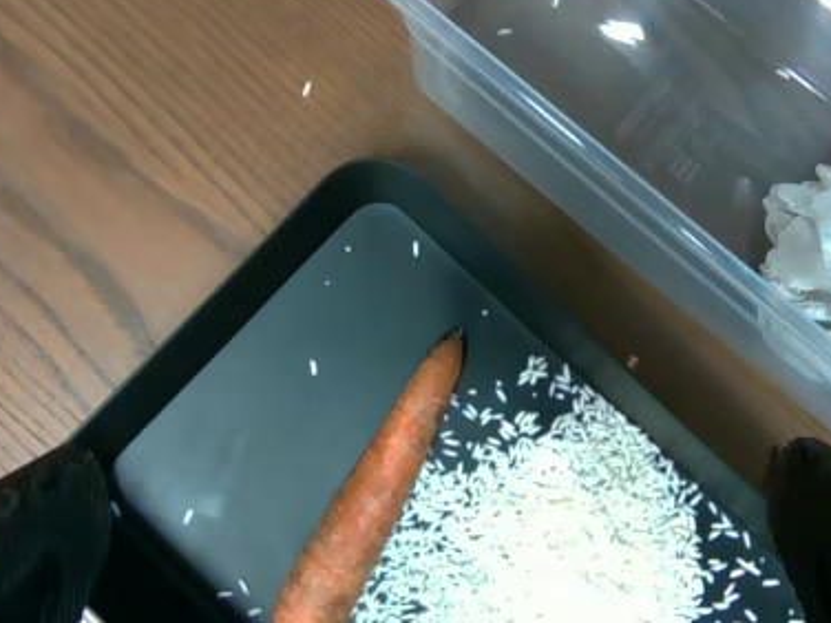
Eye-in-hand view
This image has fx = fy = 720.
### Estimate the left/right move needed to align the gripper with the carrot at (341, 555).
1.3 inches left

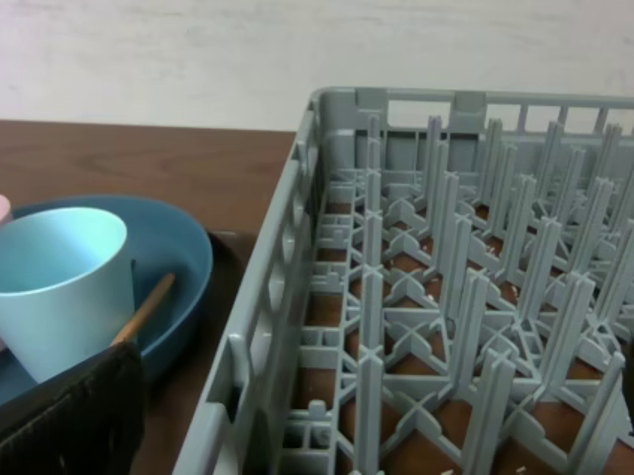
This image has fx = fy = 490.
### Estimate the left/right move needed to align the gripper with the light-blue cup.
7.6 inches left

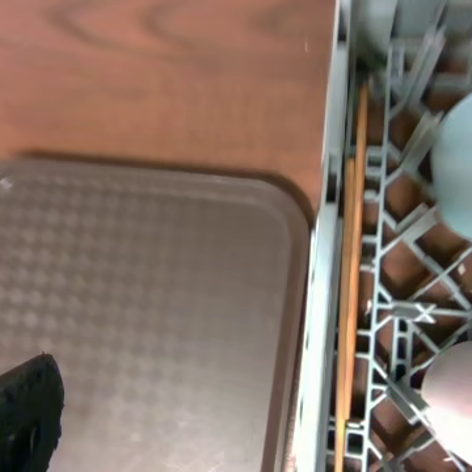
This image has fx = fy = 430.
### Estimate the left/right move needed to align the gripper with the brown tray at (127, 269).
4.4 inches left

